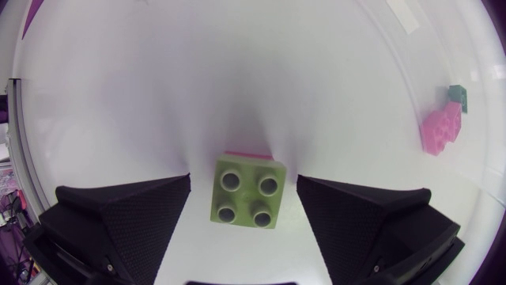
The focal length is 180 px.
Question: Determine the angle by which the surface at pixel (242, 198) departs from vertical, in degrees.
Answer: 82 deg

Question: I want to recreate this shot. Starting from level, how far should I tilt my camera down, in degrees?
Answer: 80 deg

